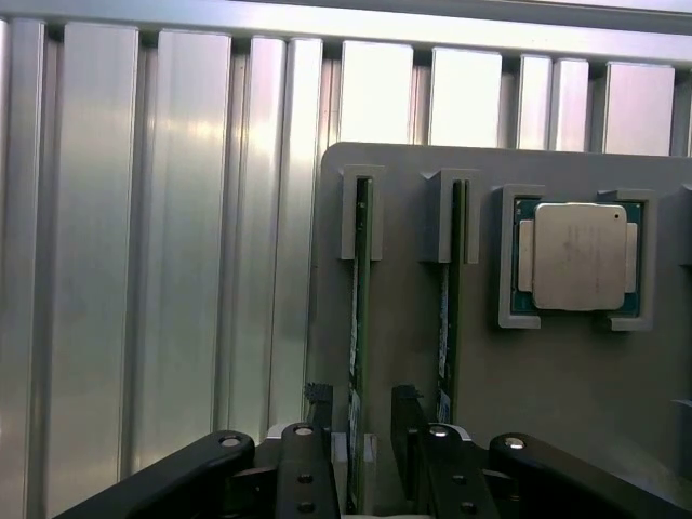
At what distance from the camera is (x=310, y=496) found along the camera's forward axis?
0.078 m

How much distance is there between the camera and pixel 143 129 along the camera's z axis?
18.6cm

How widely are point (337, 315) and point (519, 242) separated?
0.080 metres

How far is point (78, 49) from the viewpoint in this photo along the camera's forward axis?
18.1 centimetres

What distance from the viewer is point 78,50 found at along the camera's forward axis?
18.1 cm

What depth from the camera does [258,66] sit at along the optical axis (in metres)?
0.186

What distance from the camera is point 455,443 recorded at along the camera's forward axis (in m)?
0.101

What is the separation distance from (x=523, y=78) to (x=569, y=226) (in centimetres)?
7.2

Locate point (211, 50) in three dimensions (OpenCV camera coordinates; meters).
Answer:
(-0.058, -0.094, 0.185)

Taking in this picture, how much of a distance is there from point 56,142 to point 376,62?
0.144m

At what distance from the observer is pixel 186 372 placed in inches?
7.35

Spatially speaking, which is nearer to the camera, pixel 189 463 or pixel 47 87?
pixel 189 463

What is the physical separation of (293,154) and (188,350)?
98mm

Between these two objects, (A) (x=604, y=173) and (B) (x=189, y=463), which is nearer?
(B) (x=189, y=463)

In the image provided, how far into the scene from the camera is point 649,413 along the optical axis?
0.186 m

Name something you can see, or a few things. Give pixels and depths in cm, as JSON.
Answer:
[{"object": "ram", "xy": [359, 303], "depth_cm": 16.4}, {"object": "processor", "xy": [582, 255], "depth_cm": 16.9}]

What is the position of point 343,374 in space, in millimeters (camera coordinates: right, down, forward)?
(-1, 47, 182)
